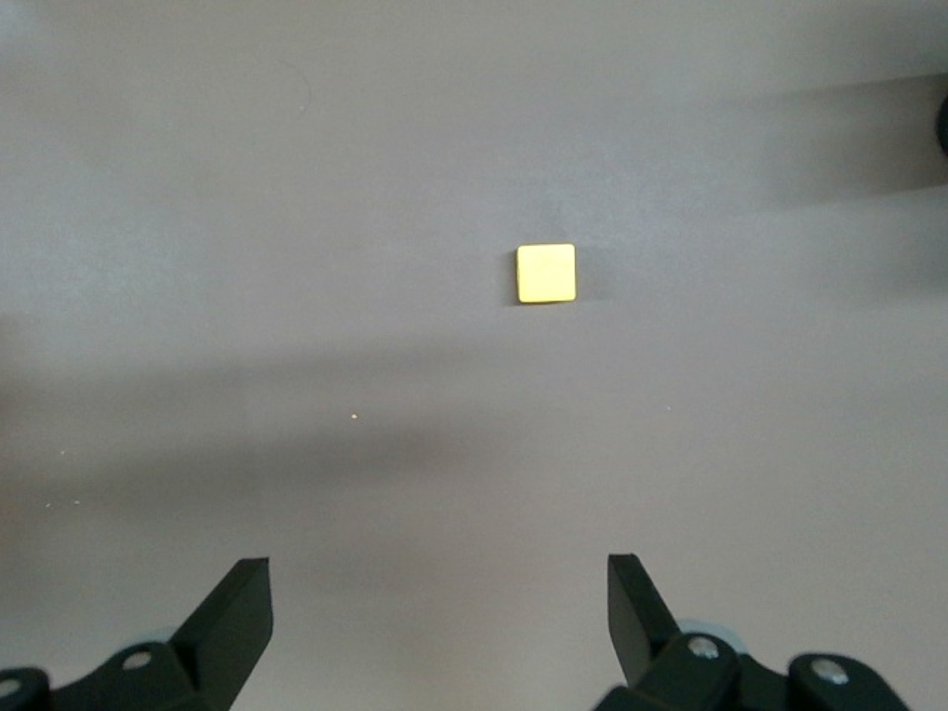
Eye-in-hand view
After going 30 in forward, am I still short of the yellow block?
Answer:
No
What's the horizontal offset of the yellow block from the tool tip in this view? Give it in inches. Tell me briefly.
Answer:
Maybe 2.9 in right.
